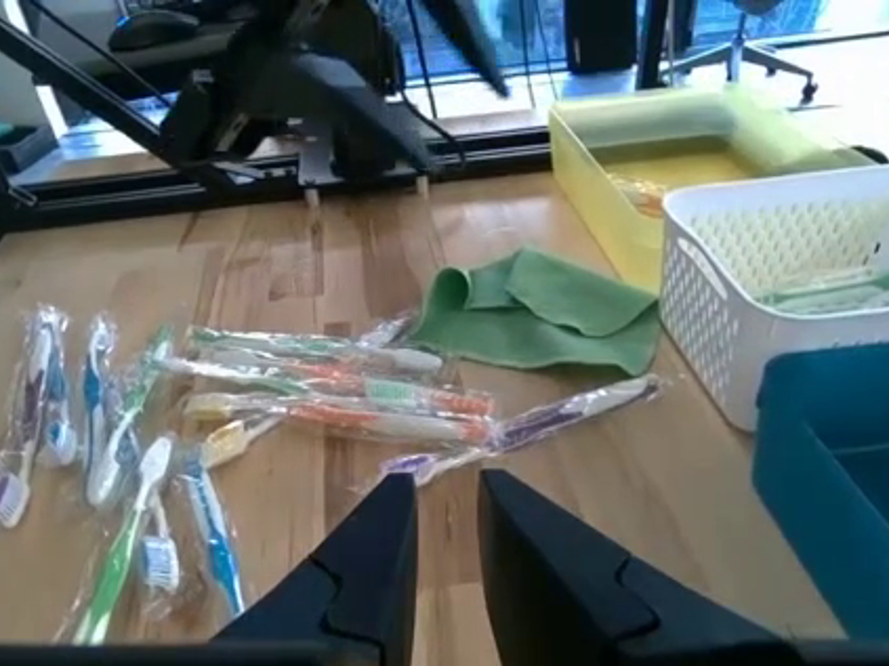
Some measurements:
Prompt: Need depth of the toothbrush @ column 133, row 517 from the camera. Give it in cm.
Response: approx. 35.0 centimeters

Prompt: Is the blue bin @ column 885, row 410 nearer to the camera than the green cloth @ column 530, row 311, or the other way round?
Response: the blue bin

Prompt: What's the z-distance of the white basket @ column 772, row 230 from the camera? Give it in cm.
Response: approx. 44.0 centimeters

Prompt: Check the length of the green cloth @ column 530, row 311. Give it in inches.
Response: approx. 6.1 inches

